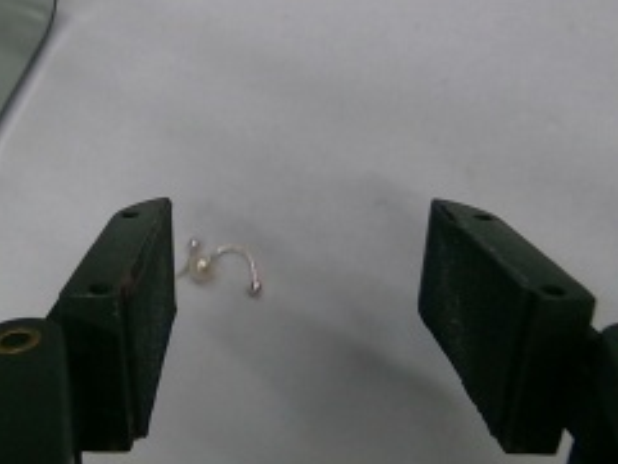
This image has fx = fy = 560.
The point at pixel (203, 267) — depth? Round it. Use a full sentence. Seen from the camera, the point at pixel (203, 267) lies at a depth of 12 centimeters.
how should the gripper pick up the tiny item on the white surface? Gently, with a light pinch.
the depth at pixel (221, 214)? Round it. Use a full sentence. Measured from the camera, pixel (221, 214) is 13 centimeters away.
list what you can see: Two black gripper jaws, a small curvy wire-like piece with shiny beads, a whitish surface, and part of a dark-edged greenish-grey object in the top-left corner.
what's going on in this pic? Two dark gripper jaws are open above a pale surface, with a tiny curved piece that looks like jewellery near the left jaw.
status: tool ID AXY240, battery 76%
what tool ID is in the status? The tool ID is AXY240.
